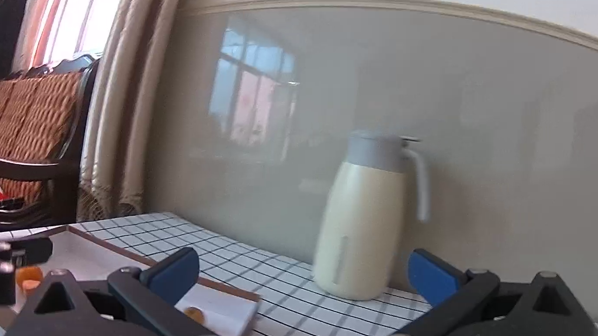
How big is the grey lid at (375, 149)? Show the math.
Real size: about 8.7 cm
Edge pixels: (348, 145), (402, 154)
Apparent size = sqrt((402 - 348)^2 + (154 - 145)^2) = 55 px
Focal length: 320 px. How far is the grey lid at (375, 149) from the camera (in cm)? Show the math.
Distance from the camera = focal length * real size / apparent size = 320 * 8.7 / 55 = 50.6 cm
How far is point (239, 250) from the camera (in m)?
0.620
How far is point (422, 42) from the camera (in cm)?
56.4
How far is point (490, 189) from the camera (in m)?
0.518
